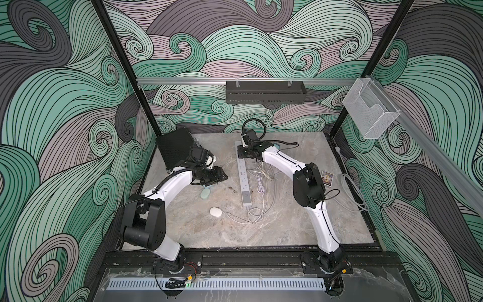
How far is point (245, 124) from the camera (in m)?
0.815
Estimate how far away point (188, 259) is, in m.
0.755
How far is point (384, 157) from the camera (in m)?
0.850
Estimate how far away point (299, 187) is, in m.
0.587
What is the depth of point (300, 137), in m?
1.222
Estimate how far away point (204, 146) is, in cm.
116.2
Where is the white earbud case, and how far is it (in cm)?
(215, 211), 87.6 cm
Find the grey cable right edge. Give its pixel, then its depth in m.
(353, 197), 0.961 m
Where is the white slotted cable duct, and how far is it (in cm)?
(114, 285), 70.7 cm
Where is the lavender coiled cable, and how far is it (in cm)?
(260, 188), 95.5 cm
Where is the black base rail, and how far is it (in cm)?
(340, 263), 69.0 cm
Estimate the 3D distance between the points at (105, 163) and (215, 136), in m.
0.634
